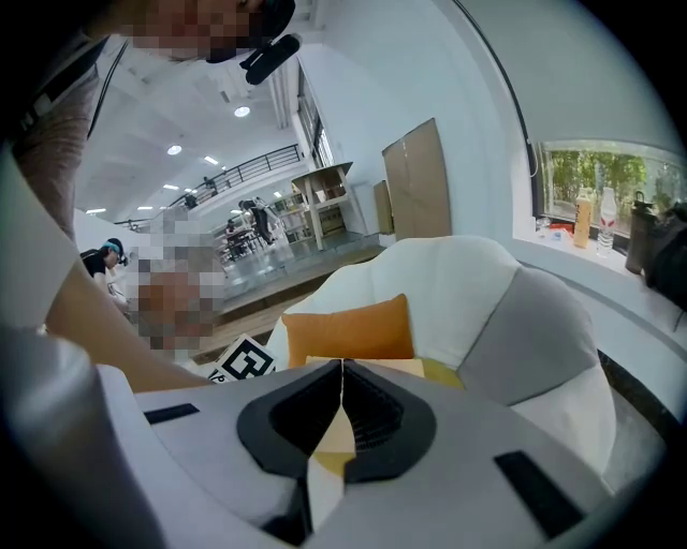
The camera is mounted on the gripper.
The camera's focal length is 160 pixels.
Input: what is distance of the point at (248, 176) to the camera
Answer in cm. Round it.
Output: around 500 centimetres
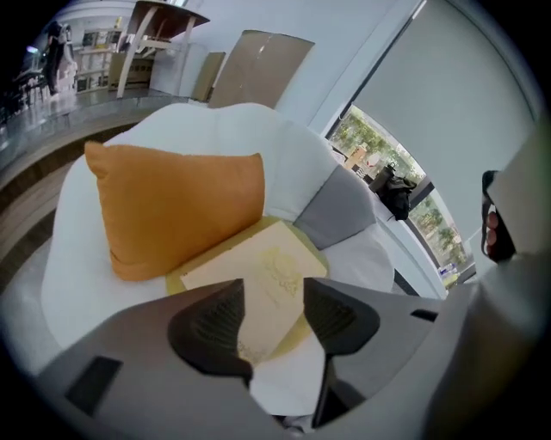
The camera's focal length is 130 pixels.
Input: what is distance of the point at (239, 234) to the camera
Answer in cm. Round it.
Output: around 31 centimetres
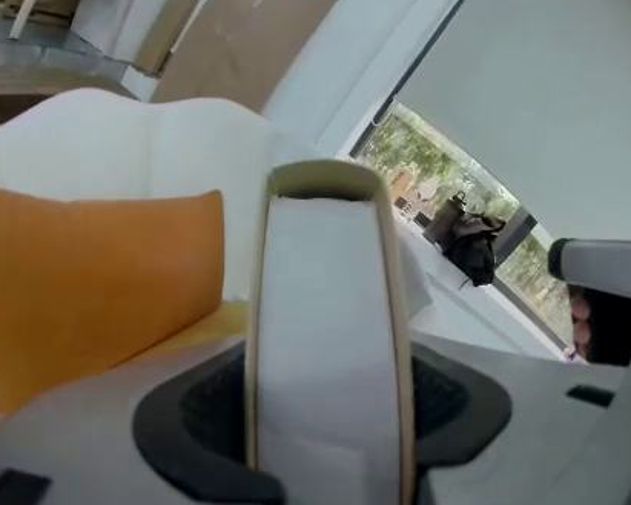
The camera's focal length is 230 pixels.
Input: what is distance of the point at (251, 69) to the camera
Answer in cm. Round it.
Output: around 76 centimetres
